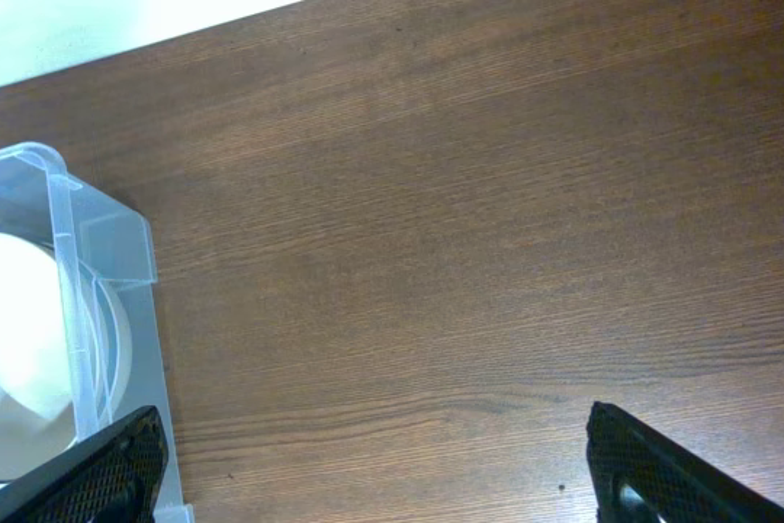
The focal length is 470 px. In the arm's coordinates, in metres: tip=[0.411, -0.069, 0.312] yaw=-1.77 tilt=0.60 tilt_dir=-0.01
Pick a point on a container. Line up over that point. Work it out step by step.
Container: at (7, 191)
Spot straight below the gripper: (414, 357)
Error right in the picture: about -0.319 m
Error up in the picture: about 0.130 m
Picture right, in the arm's axes = (cos(yaw), sin(yaw)) = (cos(-1.77), sin(-1.77)) = (-0.198, -0.980)
Picture up, in the arm's axes = (-sin(yaw), cos(yaw)) = (0.980, -0.198)
Move = error right * picture right + error up * picture up = -0.319 * (-0.198, -0.980) + 0.130 * (0.980, -0.198) = (0.191, 0.287) m
Target = tip + move = (0.411, -0.069) + (0.191, 0.287) = (0.602, 0.218) m
Length of the move = sqrt(0.191^2 + 0.287^2) = 0.345 m
Lined up to begin with (within 0.02 m)? 0.345 >= 0.02, so no
